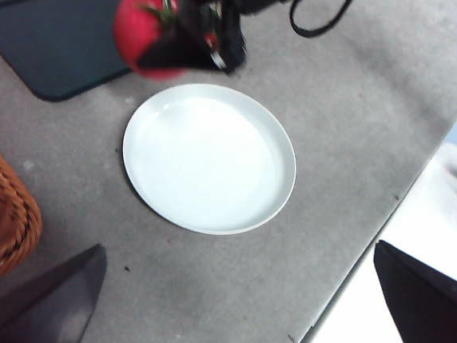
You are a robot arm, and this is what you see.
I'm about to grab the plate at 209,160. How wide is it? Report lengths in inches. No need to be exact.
To fit around the plate at 209,160, the fingers should spread 7 inches.
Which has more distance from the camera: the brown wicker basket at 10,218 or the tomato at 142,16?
Looking at the tomato at 142,16 and the brown wicker basket at 10,218, the one further back is the tomato.
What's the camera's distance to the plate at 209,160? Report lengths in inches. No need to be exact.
Seen from the camera, the plate at 209,160 lies at a depth of 16 inches.
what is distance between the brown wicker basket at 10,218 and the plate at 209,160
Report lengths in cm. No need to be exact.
Between the brown wicker basket at 10,218 and the plate at 209,160, the distance is 19 centimeters.
